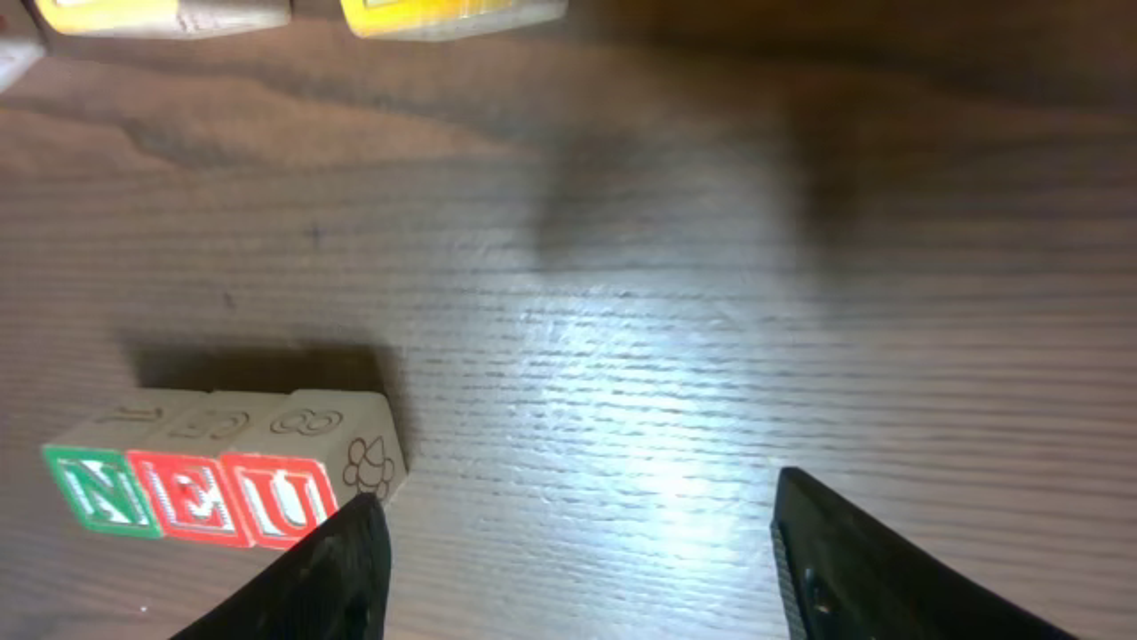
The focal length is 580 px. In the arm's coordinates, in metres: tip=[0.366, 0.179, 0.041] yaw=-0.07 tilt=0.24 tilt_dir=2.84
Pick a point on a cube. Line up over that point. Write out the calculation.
Cube: at (174, 463)
Spot straight below the gripper: (612, 387)
Gap right in the image: about -0.106 m
Gap up in the image: about -0.020 m
Image right, in the arm's axes = (cos(yaw), sin(yaw)) = (cos(-0.07), sin(-0.07)) = (0.998, -0.070)
Image up, in the arm's axes = (-sin(yaw), cos(yaw)) = (0.070, 0.998)
Move = gap right * image right + gap up * image up = -0.106 * (0.998, -0.070) + (-0.020) * (0.070, 0.998) = (-0.107, -0.013) m
New position = tip + move = (0.366, 0.179) + (-0.107, -0.013) = (0.259, 0.166) m
Length of the move = sqrt((-0.107)^2 + (-0.013)^2) = 0.108 m
Lined up before moving (within 0.02 m)? 0.108 >= 0.02, so no
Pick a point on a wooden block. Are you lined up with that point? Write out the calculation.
Wooden block: at (84, 454)
Spot straight below the gripper: (612, 387)
Gap right in the image: about -0.136 m
Gap up in the image: about -0.023 m
Image right, in the arm's axes = (cos(yaw), sin(yaw)) = (cos(-0.07), sin(-0.07)) = (0.998, -0.070)
Image up, in the arm's axes = (-sin(yaw), cos(yaw)) = (0.070, 0.998)
Move = gap right * image right + gap up * image up = -0.136 * (0.998, -0.070) + (-0.023) * (0.070, 0.998) = (-0.137, -0.013) m
New position = tip + move = (0.366, 0.179) + (-0.137, -0.013) = (0.229, 0.166) m
Length of the move = sqrt((-0.137)^2 + (-0.013)^2) = 0.138 m
Lined up (within 0.02 m)? 0.138 >= 0.02, so no
